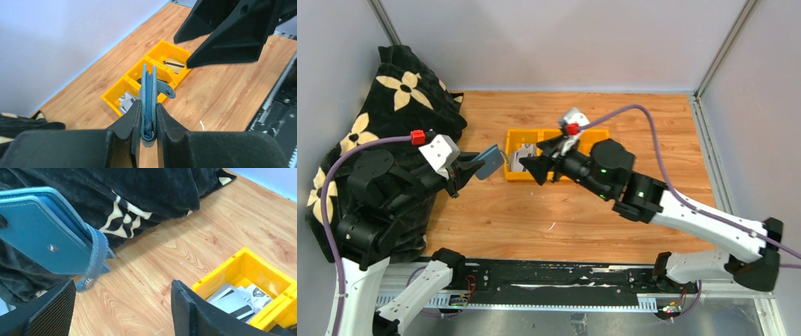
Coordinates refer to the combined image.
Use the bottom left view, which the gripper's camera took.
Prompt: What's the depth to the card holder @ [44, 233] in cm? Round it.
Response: 17

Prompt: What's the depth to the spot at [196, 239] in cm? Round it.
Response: 66

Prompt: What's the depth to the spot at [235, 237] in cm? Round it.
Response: 64

